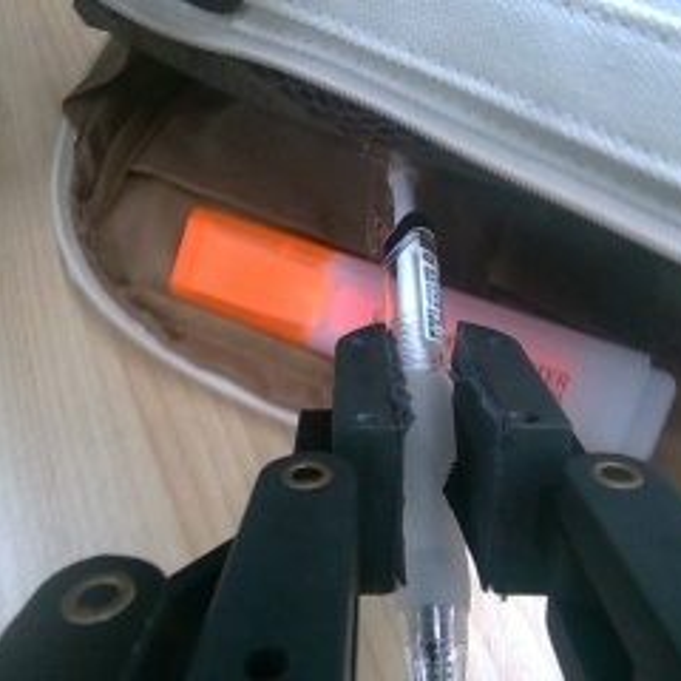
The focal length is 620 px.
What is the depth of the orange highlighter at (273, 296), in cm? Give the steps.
Physical size ≈ 2.4 cm
Edge pixels: (261, 331), (294, 237)
Size in pixels = √((294 - 261)² + (331 - 237)²) = 100 px
Depth = focal length · physical size / size in pixels = 620 · 2.4 / 100 = 14.9 cm
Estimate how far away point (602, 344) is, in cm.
13.4
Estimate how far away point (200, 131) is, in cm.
18.6
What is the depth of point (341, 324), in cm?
14.6
